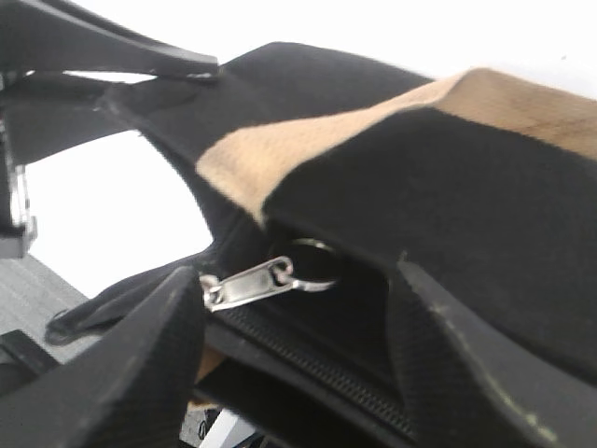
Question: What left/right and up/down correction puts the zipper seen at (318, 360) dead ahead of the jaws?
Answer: About 6 mm right and 22 mm down.

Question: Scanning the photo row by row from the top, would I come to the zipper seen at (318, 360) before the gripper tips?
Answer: No.

